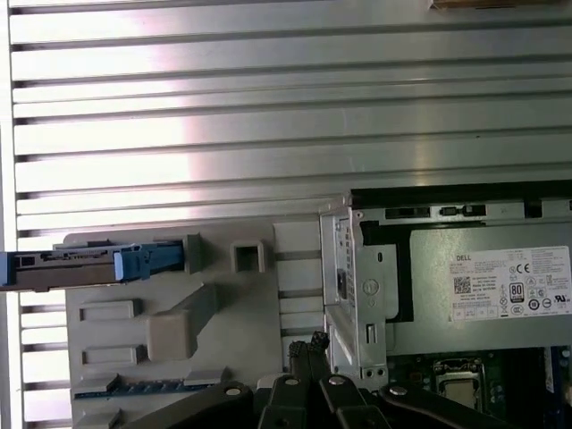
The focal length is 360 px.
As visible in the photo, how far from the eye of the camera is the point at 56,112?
0.375 metres

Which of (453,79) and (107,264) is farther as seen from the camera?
(453,79)

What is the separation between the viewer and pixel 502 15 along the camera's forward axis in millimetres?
381

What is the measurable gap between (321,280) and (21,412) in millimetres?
339

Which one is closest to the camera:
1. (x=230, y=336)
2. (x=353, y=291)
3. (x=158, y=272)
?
(x=353, y=291)

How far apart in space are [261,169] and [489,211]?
0.226 m

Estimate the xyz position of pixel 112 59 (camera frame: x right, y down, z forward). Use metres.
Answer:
(-0.185, -0.171, 0.375)

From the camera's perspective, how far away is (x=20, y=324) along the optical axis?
367mm

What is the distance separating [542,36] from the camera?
1.250 feet

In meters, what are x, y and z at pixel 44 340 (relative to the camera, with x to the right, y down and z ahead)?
(-0.251, 0.126, 0.366)

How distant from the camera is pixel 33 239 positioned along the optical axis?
0.369 meters

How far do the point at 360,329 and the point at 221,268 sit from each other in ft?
0.644

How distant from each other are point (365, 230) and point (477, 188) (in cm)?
7.1

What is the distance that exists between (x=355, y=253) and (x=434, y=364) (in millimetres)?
222

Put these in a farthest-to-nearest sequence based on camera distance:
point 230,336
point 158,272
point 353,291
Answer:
point 230,336 > point 158,272 > point 353,291

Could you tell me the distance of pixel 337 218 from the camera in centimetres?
34.0

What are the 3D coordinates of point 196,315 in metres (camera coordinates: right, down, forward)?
(-0.064, 0.070, 0.256)

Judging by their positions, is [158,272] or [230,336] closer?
[158,272]

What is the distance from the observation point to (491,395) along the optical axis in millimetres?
352

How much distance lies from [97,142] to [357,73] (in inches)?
11.25

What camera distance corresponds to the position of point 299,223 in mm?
373

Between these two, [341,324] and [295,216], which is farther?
[295,216]

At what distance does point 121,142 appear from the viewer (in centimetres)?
37.4
